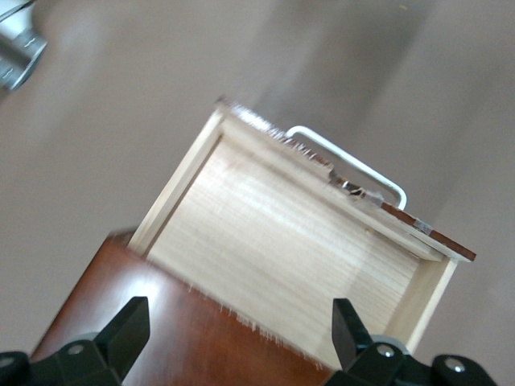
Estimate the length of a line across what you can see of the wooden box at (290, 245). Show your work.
Physical span ≈ 33.6 cm
Opposite edges: (175, 172), (423, 330)
Span in the image = √((423 − 175)² + (330 − 172)²) = 294 px
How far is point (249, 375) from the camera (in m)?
0.288
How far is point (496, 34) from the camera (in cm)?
52.4
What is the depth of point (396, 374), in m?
0.094
